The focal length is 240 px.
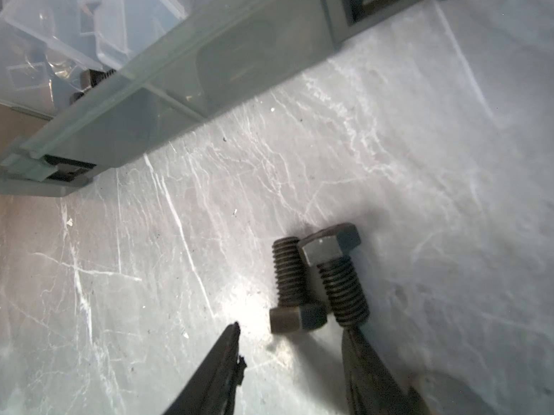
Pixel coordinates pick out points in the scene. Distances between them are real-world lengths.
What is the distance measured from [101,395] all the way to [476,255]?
0.223 meters

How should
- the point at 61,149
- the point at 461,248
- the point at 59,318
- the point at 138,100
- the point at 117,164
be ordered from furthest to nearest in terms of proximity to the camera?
1. the point at 59,318
2. the point at 117,164
3. the point at 61,149
4. the point at 138,100
5. the point at 461,248

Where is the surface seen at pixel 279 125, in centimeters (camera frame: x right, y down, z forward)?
(0.1, -3.8, 11.8)

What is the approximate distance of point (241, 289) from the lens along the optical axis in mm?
122

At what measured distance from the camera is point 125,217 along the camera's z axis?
0.166 meters

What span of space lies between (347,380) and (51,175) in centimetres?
19.2

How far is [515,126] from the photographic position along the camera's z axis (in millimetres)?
77

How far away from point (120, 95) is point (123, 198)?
8.9 cm

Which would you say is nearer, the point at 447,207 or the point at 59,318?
the point at 447,207

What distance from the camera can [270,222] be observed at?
0.117 meters

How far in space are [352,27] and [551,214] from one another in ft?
0.303

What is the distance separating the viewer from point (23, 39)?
0.445 ft

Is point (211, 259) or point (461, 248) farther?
point (211, 259)

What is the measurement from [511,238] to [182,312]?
0.152m

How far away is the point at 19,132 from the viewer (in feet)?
0.587

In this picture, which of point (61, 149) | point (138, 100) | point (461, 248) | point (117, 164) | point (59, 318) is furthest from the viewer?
point (59, 318)

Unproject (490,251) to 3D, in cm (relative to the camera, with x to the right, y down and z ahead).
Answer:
(7.3, 1.4, 7.8)

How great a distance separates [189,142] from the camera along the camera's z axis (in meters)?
0.144

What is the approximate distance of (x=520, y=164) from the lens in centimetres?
7.6

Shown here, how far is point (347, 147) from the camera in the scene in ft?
0.336

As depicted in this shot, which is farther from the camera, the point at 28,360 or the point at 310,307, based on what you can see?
the point at 28,360

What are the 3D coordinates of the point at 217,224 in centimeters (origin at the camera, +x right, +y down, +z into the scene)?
(-3.1, 0.8, 13.1)

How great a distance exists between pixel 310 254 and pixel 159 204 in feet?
0.356
